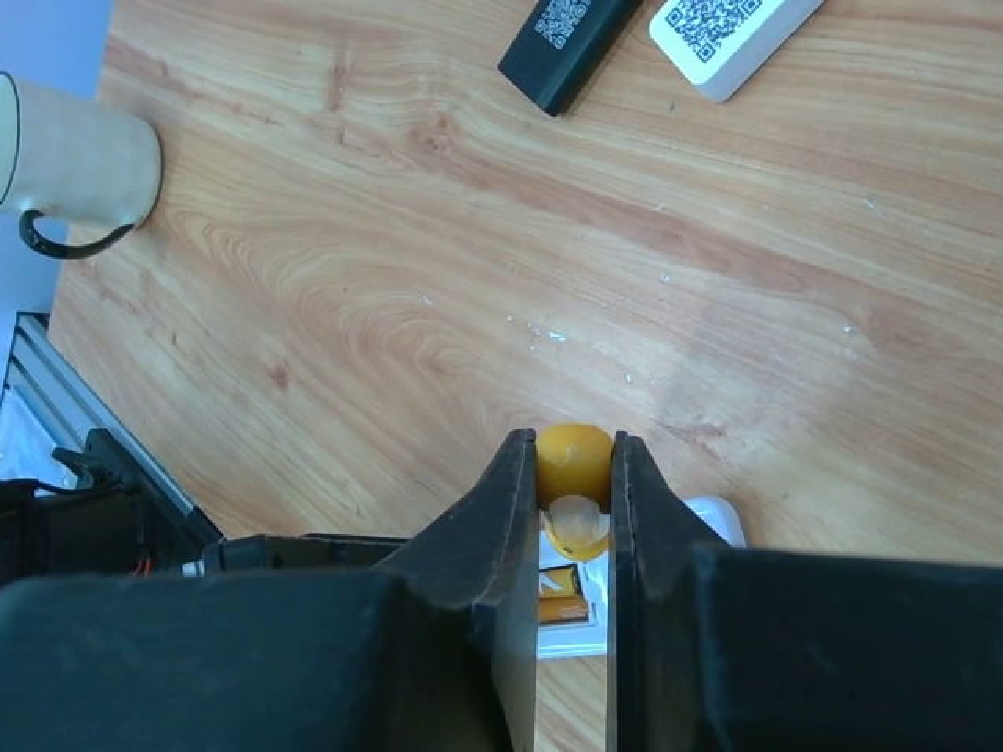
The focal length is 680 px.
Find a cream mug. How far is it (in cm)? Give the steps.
Position in the image: (63, 152)
Edges: (34, 248), (82, 100)
Size in pixels = sqrt((82 - 34)^2 + (248 - 100)^2) = 156 px
Actual size ≈ 10.4 cm
Depth = focal length * actual size / size in pixels = 680 * 10.4 / 156 = 45.3 cm
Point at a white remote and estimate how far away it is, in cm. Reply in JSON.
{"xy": [718, 38], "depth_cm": 22.2}
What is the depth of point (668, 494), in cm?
10.6
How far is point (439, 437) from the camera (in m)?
0.32
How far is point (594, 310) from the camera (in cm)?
27.2
